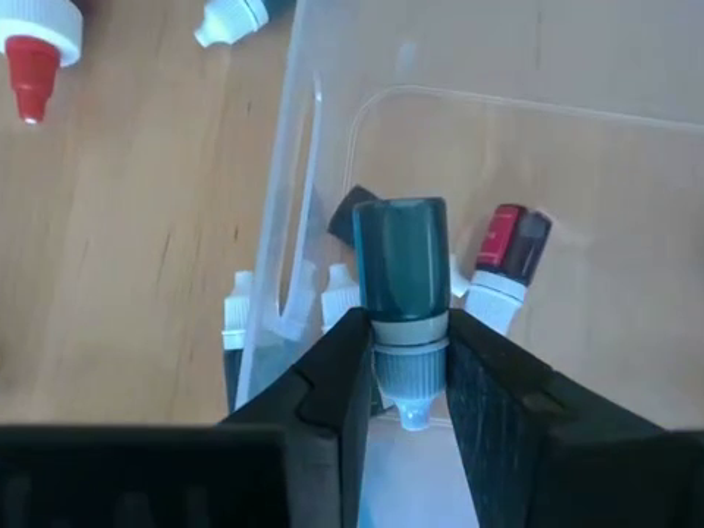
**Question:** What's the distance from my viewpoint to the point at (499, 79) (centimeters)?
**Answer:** Approximately 17.7 cm.

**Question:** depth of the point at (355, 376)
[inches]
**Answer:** 3.0 in, roughly.

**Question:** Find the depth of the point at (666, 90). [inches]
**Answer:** Roughly 7.0 in.

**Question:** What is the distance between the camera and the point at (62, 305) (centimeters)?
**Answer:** That's 16.5 cm.

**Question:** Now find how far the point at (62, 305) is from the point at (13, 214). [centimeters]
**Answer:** I get 3.7 cm.

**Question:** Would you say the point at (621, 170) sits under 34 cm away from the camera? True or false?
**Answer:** true

